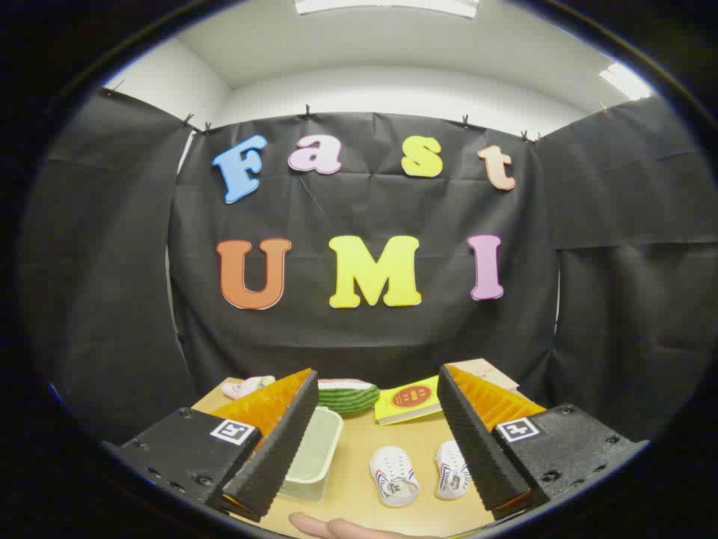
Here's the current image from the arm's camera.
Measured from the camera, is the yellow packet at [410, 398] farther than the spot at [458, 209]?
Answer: No.
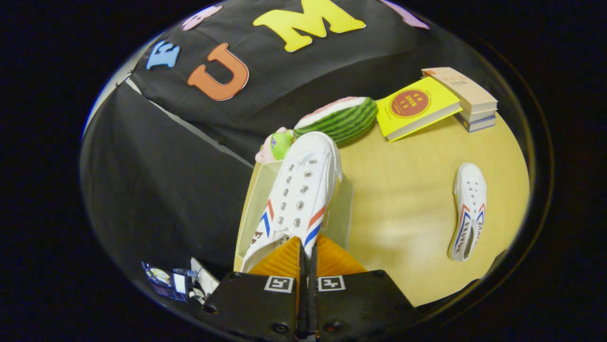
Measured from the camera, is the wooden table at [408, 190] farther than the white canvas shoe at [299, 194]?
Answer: Yes.
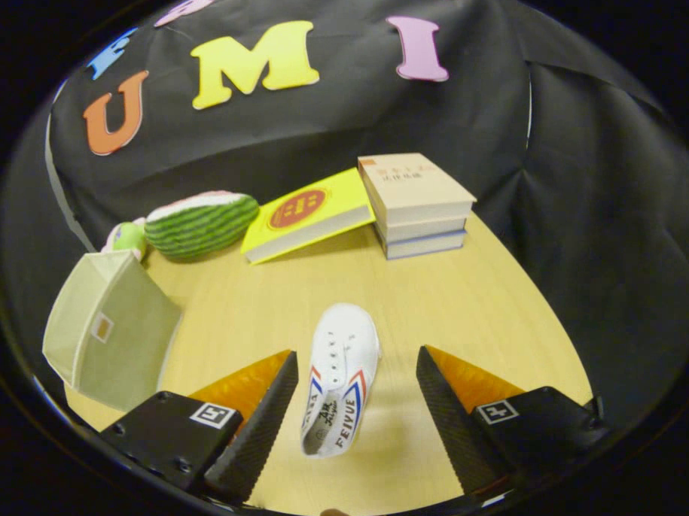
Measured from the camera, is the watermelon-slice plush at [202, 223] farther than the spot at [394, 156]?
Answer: No.
